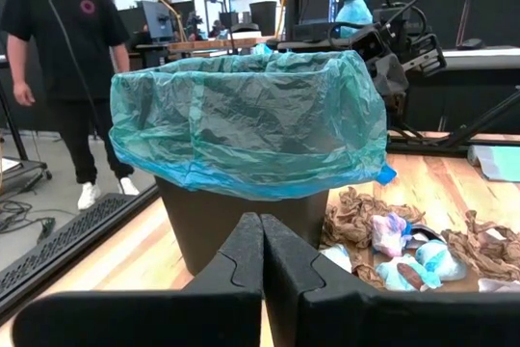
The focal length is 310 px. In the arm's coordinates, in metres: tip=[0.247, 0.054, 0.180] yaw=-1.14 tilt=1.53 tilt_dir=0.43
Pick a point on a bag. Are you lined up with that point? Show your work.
Bag: at (250, 126)
Spot straight below the gripper: below the image
Error right in the image: about 0.000 m
Error up in the image: about 0.113 m
Image right, in the arm's axes = (cos(yaw), sin(yaw)) = (cos(-1.14), sin(-1.14)) = (0.418, -0.909)
Image up, in the arm's axes = (-sin(yaw), cos(yaw)) = (0.909, 0.418)
Move = error right * image right + error up * image up = 0.000 * (0.418, -0.909) + 0.113 * (0.909, 0.418) = (0.103, 0.047) m
New position = tip + move = (0.247, 0.054) + (0.103, 0.047) = (0.350, 0.101) m
Length of the move = sqrt(0.103^2 + 0.047^2) = 0.113 m
Lined up (within 0.02 m)? 0.113 >= 0.02, so no
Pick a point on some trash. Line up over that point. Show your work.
Trash: at (432, 255)
Spot straight below the gripper: below the image
Error right in the image: about 0.194 m
Error up in the image: about 0.189 m
Image right, in the arm's axes = (cos(yaw), sin(yaw)) = (cos(-1.14), sin(-1.14)) = (0.418, -0.909)
Image up, in the arm's axes = (-sin(yaw), cos(yaw)) = (0.909, 0.418)
Move = error right * image right + error up * image up = 0.194 * (0.418, -0.909) + 0.189 * (0.909, 0.418) = (0.253, -0.097) m
New position = tip + move = (0.247, 0.054) + (0.253, -0.097) = (0.500, -0.043) m
Length of the move = sqrt(0.253^2 + (-0.097)^2) = 0.271 m
Lined up already (within 0.02 m)? 0.271 >= 0.02, so no
